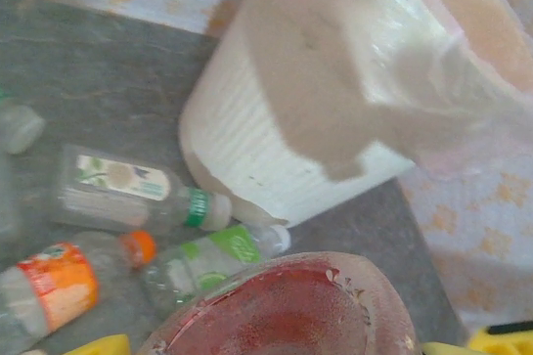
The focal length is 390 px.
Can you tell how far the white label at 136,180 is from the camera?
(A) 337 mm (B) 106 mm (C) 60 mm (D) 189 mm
(A) 337 mm
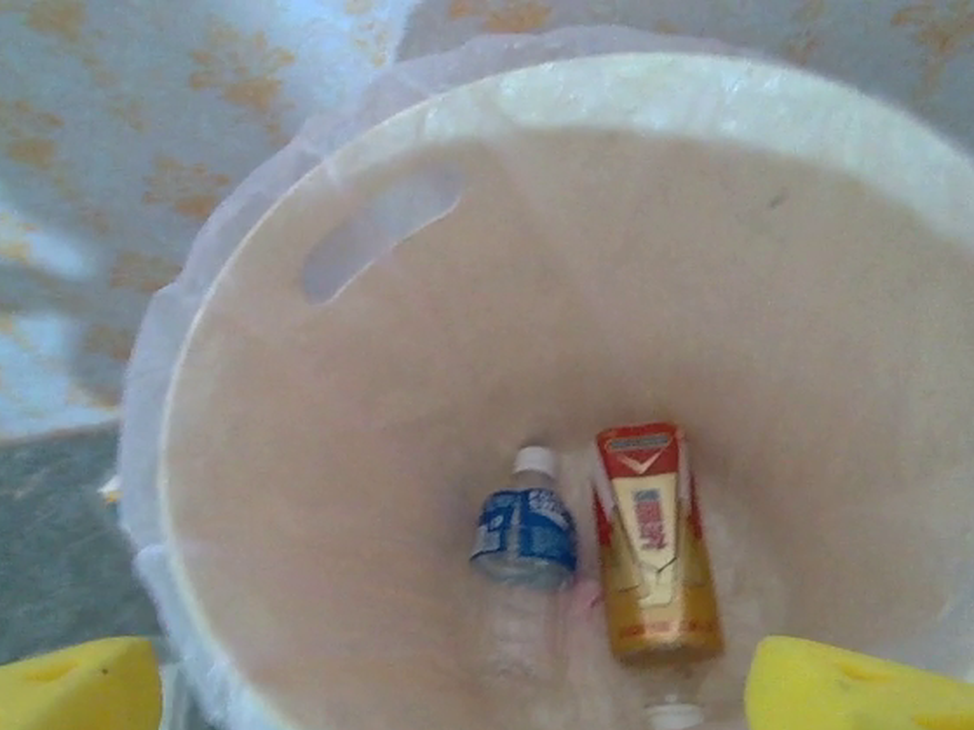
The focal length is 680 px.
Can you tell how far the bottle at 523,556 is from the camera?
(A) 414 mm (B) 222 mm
(A) 414 mm
